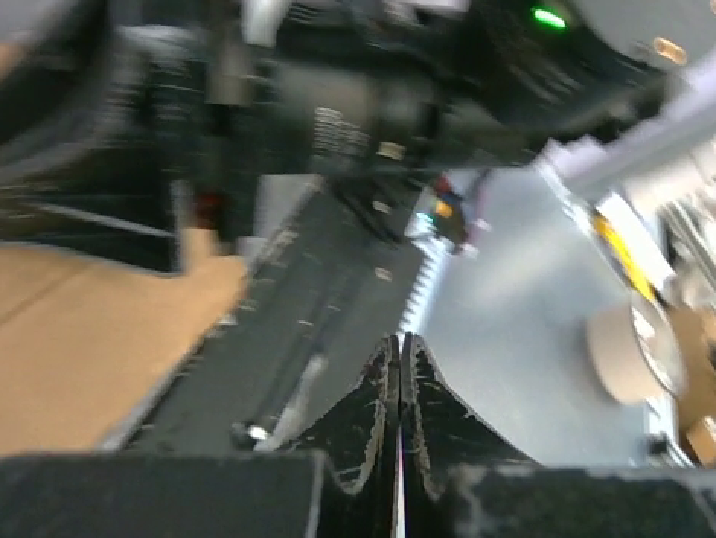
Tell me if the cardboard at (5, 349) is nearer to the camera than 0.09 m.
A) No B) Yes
A
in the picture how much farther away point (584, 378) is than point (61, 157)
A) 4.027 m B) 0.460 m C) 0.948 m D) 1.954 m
B
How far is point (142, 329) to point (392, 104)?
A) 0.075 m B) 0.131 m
B
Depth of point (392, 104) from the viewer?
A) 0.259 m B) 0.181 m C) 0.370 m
B
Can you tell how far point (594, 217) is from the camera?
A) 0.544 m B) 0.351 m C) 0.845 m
C
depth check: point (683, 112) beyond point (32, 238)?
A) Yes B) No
A
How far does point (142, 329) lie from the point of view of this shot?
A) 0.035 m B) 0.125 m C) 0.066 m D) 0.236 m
D
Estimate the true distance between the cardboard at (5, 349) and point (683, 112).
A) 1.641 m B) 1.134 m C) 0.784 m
C
